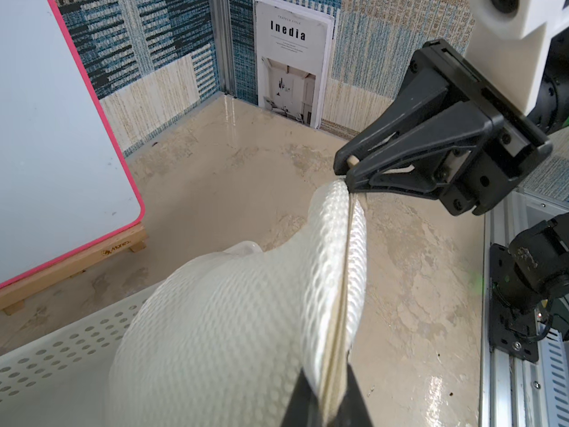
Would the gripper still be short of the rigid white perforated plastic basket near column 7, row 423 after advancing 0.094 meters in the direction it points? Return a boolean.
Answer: true
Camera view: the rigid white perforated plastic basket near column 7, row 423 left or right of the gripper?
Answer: Confirmed: left.
